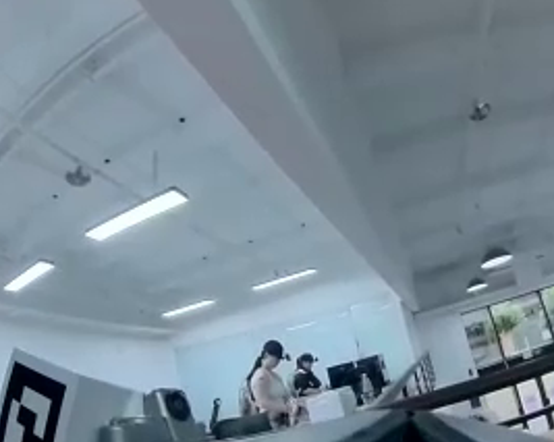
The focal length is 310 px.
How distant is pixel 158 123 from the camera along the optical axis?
3197mm

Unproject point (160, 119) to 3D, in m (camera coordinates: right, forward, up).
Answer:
(-1.136, 3.154, 0.951)

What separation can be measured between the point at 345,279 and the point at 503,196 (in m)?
3.532

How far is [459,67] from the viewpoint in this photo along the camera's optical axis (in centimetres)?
258.6

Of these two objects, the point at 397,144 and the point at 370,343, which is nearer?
the point at 397,144

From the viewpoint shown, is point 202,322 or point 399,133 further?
point 202,322

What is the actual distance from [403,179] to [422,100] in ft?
5.108

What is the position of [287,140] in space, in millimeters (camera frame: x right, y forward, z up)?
(33, 1341, 335)

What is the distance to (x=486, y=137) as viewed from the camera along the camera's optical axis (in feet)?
11.359

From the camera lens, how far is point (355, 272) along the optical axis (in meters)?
6.065

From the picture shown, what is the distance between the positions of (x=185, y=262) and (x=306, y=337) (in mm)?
2611

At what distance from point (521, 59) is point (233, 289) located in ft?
20.895

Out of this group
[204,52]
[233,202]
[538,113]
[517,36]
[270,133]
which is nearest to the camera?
[204,52]

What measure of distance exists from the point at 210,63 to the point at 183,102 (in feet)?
7.223

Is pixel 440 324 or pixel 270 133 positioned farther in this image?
pixel 440 324

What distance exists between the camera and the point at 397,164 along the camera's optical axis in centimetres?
404.4

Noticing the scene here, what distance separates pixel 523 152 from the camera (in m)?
3.660

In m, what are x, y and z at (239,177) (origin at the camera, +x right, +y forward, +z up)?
(-0.466, 4.106, 0.533)

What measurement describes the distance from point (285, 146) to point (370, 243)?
59.27 inches

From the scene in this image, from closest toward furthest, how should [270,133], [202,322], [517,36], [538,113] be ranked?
1. [270,133]
2. [517,36]
3. [538,113]
4. [202,322]

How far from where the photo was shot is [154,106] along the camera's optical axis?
3.007 m

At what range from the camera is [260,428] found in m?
1.406

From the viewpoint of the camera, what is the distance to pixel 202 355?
6.426 metres
